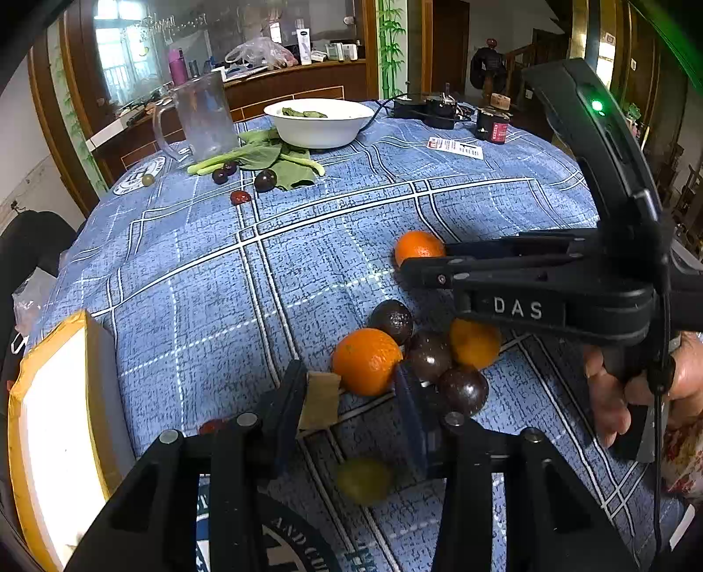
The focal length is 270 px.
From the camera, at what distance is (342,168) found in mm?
286

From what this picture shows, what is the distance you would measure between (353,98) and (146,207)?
940 mm

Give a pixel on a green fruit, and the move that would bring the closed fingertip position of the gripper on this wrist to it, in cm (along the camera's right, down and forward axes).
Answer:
(364, 480), offset (0.6, 4.6, -3.2)

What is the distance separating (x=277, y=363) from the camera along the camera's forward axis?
0.500 ft

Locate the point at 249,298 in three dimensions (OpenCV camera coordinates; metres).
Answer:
(-0.072, 0.001, 0.184)

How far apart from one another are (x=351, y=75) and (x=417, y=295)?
3.442 feet

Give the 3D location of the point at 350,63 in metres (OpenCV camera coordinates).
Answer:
(-0.001, -0.882, 0.743)

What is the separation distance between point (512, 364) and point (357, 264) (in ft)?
0.419

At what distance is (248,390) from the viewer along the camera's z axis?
0.142 meters

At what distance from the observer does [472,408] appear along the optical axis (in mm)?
117

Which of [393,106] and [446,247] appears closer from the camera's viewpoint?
[446,247]

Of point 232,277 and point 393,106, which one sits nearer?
point 232,277

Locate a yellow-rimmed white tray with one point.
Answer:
(57,414)

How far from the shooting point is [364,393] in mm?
125

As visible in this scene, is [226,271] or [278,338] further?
[226,271]

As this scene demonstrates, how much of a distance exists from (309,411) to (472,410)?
0.081 m

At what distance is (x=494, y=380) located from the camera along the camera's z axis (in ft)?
0.455

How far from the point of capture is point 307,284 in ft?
0.617

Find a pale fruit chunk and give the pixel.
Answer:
(320,398)

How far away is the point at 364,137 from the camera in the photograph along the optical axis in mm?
354
